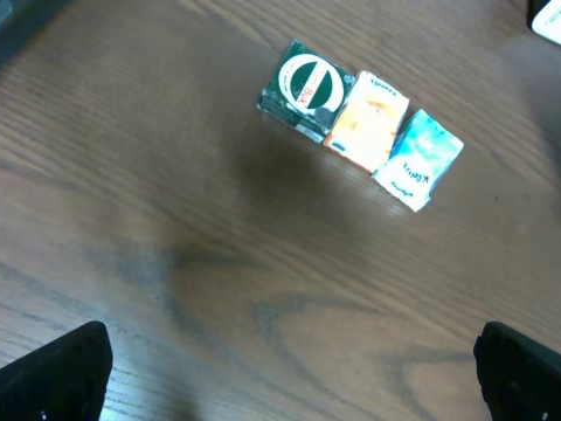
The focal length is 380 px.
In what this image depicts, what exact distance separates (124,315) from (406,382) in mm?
215

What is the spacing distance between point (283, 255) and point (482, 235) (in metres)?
0.192

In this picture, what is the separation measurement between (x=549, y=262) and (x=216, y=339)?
0.322 meters

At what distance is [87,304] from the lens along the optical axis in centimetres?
24.8

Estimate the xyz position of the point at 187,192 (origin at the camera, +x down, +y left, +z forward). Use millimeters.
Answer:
(-13, 68, 282)

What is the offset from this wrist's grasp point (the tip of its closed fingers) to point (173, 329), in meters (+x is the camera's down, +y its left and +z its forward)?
(0.046, 0.074, 0.163)

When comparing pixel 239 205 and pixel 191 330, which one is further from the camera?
pixel 239 205

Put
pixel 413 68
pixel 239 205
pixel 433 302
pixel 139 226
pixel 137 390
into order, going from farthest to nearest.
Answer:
1. pixel 413 68
2. pixel 433 302
3. pixel 239 205
4. pixel 139 226
5. pixel 137 390

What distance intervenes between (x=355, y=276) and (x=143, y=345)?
0.535ft

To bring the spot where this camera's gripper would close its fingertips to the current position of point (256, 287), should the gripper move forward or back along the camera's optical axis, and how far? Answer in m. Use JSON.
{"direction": "forward", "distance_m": 0.184}

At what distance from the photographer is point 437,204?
34.0 centimetres

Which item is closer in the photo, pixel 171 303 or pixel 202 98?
pixel 171 303

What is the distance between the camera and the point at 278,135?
1.028 ft

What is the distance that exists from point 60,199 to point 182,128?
3.89 inches

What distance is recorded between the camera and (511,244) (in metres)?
0.351

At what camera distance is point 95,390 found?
0.092 metres

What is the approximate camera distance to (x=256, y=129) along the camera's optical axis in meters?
0.309

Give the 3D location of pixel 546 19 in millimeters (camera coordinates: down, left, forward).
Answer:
(-214, -297, 413)

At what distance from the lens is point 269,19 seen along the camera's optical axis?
34.0cm

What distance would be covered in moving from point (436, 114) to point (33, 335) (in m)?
0.373

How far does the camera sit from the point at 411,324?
305 mm

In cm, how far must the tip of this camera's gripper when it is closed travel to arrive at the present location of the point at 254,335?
18.5

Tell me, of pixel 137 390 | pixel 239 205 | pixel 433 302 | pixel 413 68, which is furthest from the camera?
pixel 413 68

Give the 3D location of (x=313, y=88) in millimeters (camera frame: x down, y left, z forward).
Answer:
(-98, -27, 304)

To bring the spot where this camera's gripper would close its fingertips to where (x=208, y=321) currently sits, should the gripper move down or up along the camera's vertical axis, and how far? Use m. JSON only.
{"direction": "down", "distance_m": 0.043}

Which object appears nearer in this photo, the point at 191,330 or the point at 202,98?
the point at 191,330

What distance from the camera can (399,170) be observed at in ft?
1.027
